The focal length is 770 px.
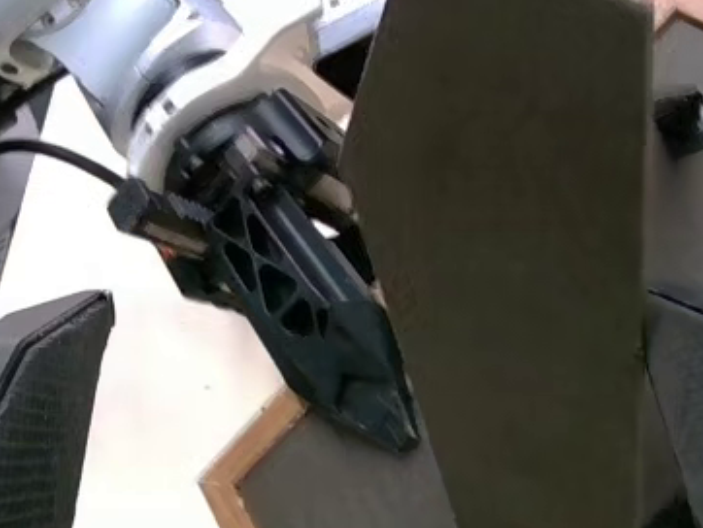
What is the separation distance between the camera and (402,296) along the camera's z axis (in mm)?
121

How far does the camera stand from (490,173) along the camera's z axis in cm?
10.1

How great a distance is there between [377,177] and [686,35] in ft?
0.377

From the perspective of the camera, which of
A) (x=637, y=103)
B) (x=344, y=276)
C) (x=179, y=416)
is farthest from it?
(x=179, y=416)

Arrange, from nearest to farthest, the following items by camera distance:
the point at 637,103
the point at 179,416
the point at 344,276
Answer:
the point at 637,103
the point at 344,276
the point at 179,416

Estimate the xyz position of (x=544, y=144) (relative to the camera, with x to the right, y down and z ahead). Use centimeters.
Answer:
(2.4, -1.5, 9.5)

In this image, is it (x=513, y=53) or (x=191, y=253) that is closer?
(x=513, y=53)

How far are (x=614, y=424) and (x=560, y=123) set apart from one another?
0.151 feet

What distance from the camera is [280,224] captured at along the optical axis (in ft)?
0.660

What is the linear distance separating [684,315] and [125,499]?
246 mm

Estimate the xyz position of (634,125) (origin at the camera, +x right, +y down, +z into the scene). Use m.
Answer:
(0.032, -0.016, 0.089)

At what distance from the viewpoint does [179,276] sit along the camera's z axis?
0.231 meters

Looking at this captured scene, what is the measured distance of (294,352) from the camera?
193 mm

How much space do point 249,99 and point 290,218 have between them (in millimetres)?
39

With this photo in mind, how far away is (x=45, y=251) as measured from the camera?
0.410 m

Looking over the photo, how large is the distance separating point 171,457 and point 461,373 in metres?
0.204

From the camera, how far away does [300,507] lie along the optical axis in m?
0.186

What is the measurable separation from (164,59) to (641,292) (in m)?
0.182

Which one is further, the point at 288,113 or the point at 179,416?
the point at 179,416

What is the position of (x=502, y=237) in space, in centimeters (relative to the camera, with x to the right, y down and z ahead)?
(2.0, -0.4, 10.5)

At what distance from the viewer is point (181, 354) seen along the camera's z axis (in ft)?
1.100

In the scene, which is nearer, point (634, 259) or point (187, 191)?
point (634, 259)

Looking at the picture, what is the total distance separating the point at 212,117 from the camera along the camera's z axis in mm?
214
